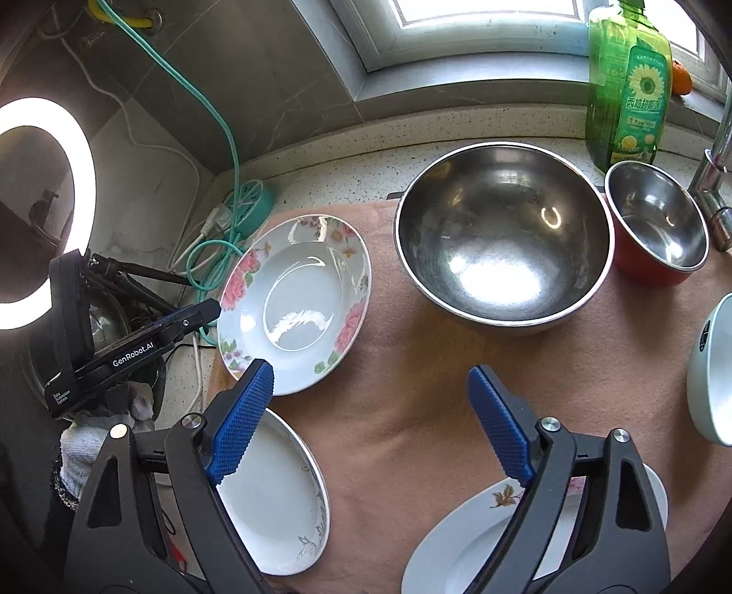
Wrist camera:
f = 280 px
I'd like the distance from the camera to the spot at x=283, y=321. Report lengths in centimeters. Round it. Number only. 28
How far does the camera sit from the large steel bowl at x=503, y=238, in centimeters? Round it. Number only. 19
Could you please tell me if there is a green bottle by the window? Yes, there is.
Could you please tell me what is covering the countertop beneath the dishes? A brown cloth
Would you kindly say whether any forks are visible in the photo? No, none are visible.
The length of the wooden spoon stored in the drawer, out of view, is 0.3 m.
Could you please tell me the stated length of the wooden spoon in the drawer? 0.3 m
